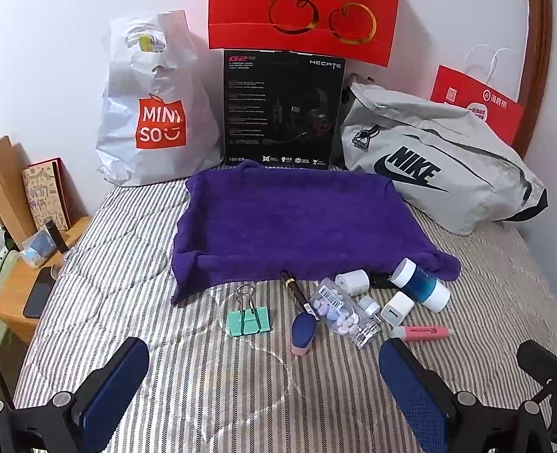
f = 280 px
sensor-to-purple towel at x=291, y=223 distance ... 40.1 centimeters.
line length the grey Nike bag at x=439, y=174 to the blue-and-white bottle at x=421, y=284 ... 22.1 centimeters.
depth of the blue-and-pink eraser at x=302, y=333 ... 23.6 centimeters.
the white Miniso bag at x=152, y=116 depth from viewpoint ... 38.1 centimeters.
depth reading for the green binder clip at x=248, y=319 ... 26.5 centimeters.
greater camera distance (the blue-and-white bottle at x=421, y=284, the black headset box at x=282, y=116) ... The black headset box.
